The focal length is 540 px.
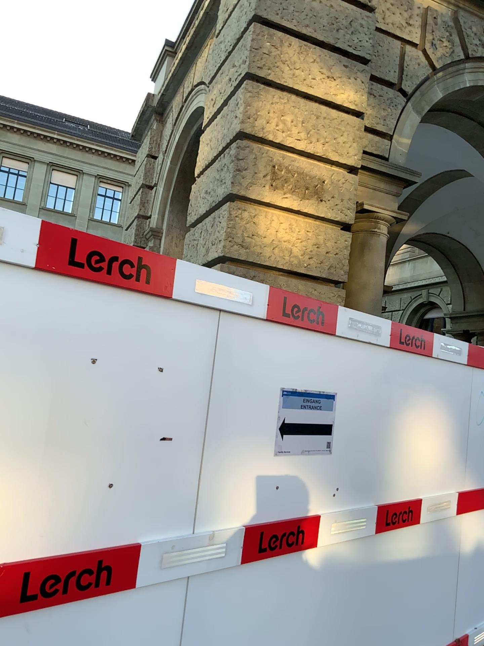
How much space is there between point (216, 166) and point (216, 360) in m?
2.93

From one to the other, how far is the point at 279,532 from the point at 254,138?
313cm

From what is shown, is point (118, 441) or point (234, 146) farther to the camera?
point (234, 146)

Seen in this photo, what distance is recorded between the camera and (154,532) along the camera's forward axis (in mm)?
1913

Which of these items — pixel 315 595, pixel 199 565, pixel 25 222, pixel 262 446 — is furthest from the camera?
pixel 315 595

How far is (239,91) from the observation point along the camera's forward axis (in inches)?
175

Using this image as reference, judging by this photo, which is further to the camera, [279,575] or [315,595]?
[315,595]

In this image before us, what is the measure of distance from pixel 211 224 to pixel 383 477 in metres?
2.45

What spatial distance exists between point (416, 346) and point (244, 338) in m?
1.43

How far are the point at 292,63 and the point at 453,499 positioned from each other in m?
3.64

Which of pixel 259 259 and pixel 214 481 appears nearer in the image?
pixel 214 481

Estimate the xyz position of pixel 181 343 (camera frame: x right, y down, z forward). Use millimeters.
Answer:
(-221, 101, 1991)

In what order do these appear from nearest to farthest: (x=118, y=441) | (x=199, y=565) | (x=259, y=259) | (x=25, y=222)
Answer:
(x=25, y=222) < (x=118, y=441) < (x=199, y=565) < (x=259, y=259)

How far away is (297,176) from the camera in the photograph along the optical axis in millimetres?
4477

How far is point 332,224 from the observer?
460cm

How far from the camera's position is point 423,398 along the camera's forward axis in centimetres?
327

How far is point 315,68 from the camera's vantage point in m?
4.62

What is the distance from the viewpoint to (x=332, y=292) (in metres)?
4.61

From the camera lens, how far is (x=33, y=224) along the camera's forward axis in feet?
5.26

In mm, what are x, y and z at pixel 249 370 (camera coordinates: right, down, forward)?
(35, 229, 2238)

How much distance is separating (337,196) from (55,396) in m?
3.56

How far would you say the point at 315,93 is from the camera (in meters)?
4.60

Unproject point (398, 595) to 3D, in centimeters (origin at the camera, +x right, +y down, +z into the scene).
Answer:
(91, 161, 310)
